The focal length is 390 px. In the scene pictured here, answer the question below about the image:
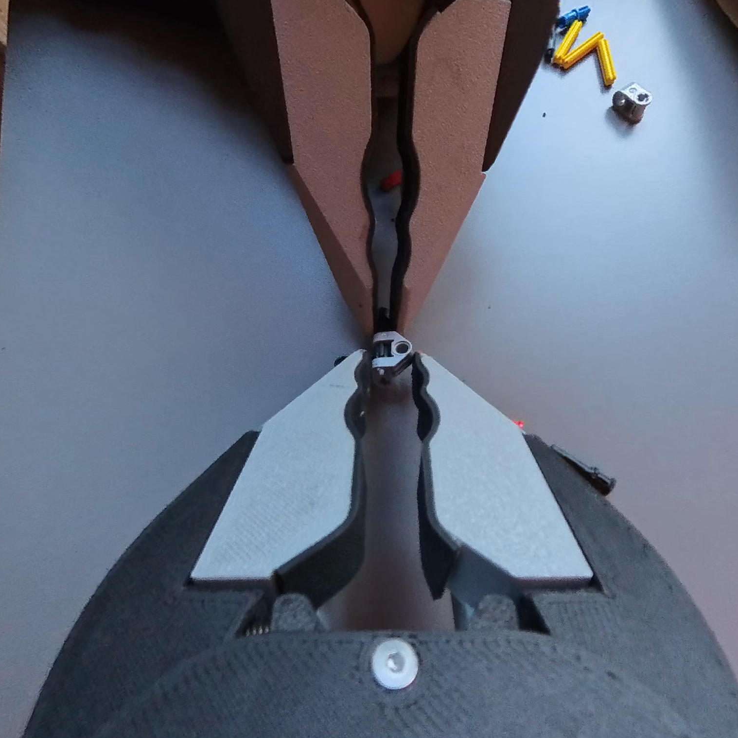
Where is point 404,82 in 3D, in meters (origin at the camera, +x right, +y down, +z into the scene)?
(0.011, -0.083, 0.120)

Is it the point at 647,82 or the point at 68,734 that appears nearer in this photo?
the point at 68,734

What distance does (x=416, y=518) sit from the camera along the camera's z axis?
14.2 cm

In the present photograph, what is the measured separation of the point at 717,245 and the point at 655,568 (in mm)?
157

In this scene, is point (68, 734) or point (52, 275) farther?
point (52, 275)

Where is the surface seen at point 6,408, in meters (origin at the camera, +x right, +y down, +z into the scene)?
(-0.158, 0.019, 0.183)

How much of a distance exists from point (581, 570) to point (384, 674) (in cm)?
3.6

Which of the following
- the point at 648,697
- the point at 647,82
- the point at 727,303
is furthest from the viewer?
the point at 647,82

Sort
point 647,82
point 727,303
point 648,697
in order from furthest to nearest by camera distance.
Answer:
point 647,82 → point 727,303 → point 648,697

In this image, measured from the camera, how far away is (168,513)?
7.5 centimetres

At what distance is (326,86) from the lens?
116 mm

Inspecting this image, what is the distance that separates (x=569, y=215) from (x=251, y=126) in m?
0.16

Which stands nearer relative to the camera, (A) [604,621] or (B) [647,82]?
(A) [604,621]

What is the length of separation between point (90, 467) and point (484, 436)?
16.5 centimetres

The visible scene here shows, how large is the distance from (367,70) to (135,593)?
134mm

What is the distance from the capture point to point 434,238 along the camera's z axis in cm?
13.4

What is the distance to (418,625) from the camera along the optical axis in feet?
0.43

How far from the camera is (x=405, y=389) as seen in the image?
15.8 centimetres

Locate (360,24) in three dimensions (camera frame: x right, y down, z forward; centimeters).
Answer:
(-0.1, -9.1, 11.1)

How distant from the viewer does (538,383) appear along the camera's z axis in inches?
5.90

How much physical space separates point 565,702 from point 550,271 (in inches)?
6.06

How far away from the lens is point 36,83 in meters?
0.24

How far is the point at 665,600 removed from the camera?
0.06 m
